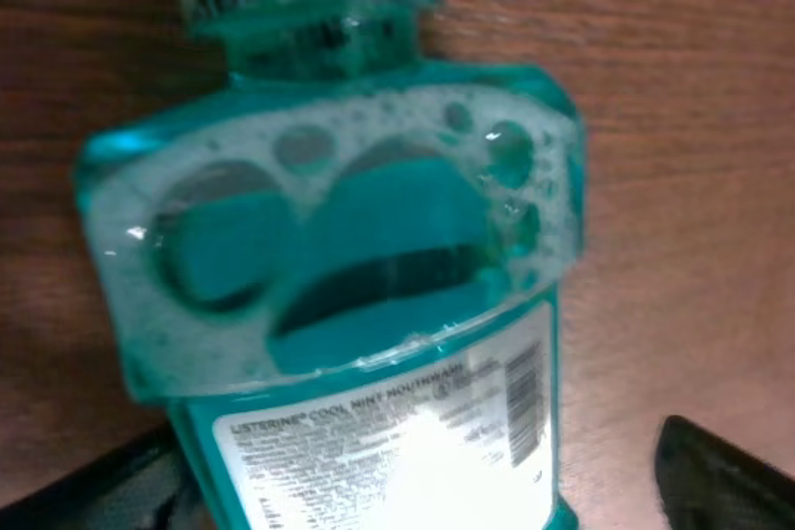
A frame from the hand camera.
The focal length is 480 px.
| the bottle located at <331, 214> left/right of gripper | left |
